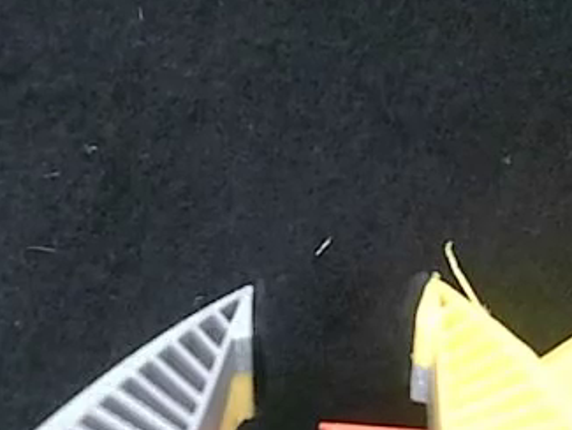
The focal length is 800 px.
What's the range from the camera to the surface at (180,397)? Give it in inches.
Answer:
Looks like 4in.
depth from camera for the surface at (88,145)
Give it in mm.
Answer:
Roughly 147mm from the viewpoint.
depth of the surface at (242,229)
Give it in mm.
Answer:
The depth is 149mm.
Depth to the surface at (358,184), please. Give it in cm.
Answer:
It's about 15cm away.
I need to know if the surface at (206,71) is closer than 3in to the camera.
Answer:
no
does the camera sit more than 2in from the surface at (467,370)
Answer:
yes
